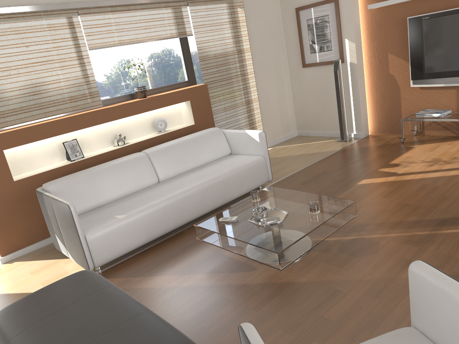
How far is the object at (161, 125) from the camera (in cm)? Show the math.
Edges: (160, 118), (160, 132)
True span ≈ 17.8 cm
Apparent span = 132 − 118 = 14 px
Focal length ≈ 400 px
Distance from the camera = focal length × true span ÷ apparent span = 400 × 17.8 ÷ 14 = 508.6 cm
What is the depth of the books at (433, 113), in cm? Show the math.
Edges: (415, 112), (450, 113)
True span ≈ 44.1 cm
Apparent span = √((450 − 415)² + (113 − 112)²) = 35 px
Distance from the camera = focal length × true span ÷ apparent span = 400 × 44.1 ÷ 35 = 504.0 cm
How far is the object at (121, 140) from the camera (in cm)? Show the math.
Edges: (114, 141), (126, 141)
True span ≈ 13.9 cm
Apparent span = 126 − 114 = 12 px
Distance from the camera = focal length × true span ÷ apparent span = 400 × 13.9 ÷ 12 = 463.3 cm
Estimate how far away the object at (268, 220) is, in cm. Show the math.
Edges: (259, 221), (280, 218)
True span ≈ 15.4 cm
Apparent span = √((280 − 259)² + (221 − 218)²) = 21 px
Distance from the camera = focal length × true span ÷ apparent span = 400 × 15.4 ÷ 21 = 293.3 cm
